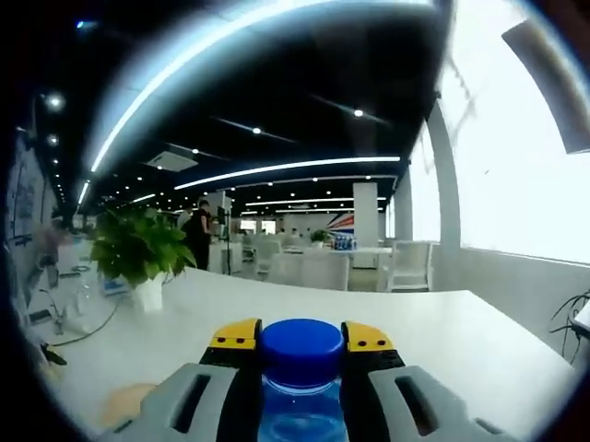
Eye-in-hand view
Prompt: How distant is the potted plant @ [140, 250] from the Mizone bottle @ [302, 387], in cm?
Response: 55.1 centimeters

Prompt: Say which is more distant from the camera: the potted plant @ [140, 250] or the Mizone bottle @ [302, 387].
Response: the potted plant

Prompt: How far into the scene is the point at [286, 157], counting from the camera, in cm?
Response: 376.1 centimeters

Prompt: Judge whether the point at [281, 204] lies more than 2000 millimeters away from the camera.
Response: yes

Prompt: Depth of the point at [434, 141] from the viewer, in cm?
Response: 183.3 centimeters

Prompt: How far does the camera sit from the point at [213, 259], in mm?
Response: 3663 millimeters

